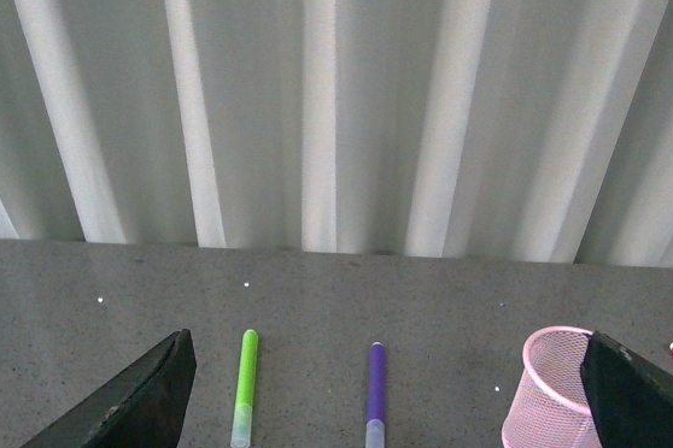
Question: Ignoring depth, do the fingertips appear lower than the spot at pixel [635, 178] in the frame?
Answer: Yes.

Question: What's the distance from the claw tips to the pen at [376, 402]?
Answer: It's 35.2 cm.

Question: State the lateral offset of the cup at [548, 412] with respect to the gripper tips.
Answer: About 14.1 cm right, I think.

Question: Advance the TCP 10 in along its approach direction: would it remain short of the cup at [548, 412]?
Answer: no

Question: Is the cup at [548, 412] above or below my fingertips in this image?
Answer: In the image, the cup at [548, 412] is below the fingertips.

